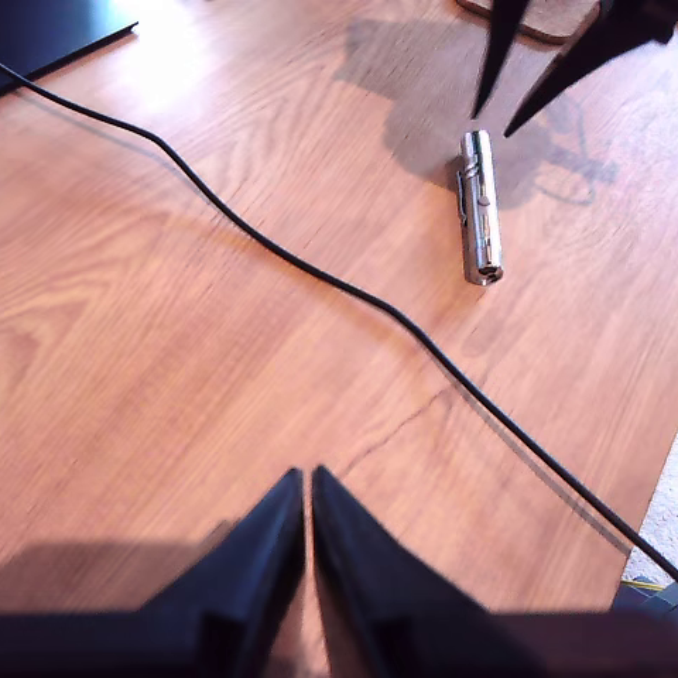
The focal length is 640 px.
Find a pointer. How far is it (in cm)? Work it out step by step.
Pixel: (476, 225)
Opposite edges: (460, 209), (498, 206)
Size in pixels = sqrt((498 - 460)^2 + (209 - 206)^2) = 38 px
True size ≈ 2.2 cm
Depth = focal length * true size / size in pixels = 640 * 2.2 / 38 = 37.1 cm
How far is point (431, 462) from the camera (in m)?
0.290
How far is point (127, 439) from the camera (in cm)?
28.7
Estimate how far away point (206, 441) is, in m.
0.289
